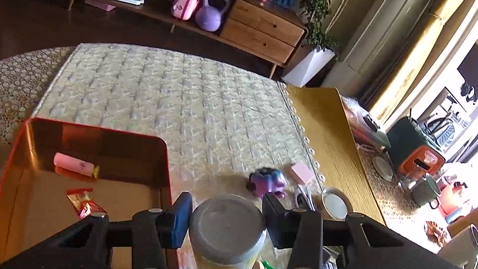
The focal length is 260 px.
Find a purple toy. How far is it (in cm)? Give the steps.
Position in the image: (267, 182)
Edges: (248, 183), (286, 180)
Size in pixels = √((286 - 248)² + (183 - 180)²) = 38 px
Actual size ≈ 5.7 cm
Distance = focal length × actual size / size in pixels = 260 × 5.7 / 38 = 39.0 cm
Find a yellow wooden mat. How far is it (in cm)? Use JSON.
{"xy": [331, 147], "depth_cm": 60.2}
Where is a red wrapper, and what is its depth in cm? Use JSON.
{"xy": [86, 203], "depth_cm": 24.6}
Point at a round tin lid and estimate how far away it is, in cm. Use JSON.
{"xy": [335, 205], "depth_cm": 42.7}
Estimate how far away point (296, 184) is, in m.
0.456
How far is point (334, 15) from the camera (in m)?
1.567
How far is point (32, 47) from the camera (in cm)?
107.8
